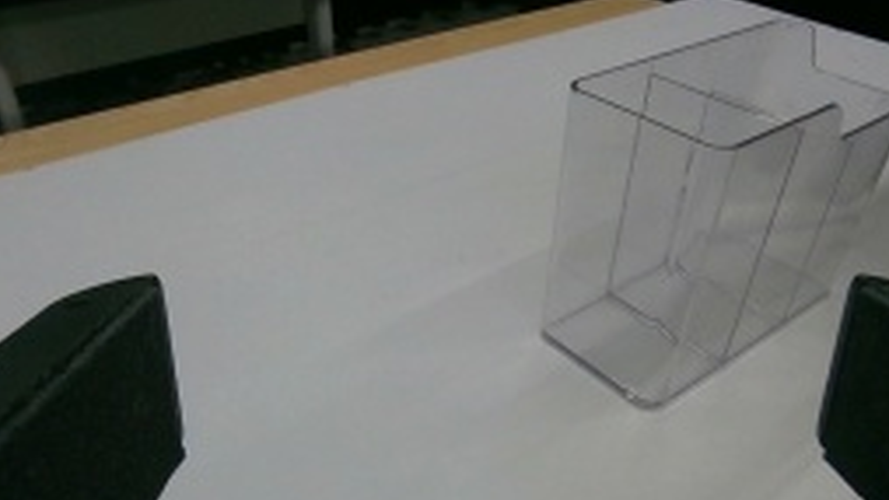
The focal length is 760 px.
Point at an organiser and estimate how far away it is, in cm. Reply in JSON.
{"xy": [712, 204], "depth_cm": 22.2}
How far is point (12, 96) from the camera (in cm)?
155.9
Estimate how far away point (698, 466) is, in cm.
25.4
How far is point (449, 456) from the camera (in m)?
0.26
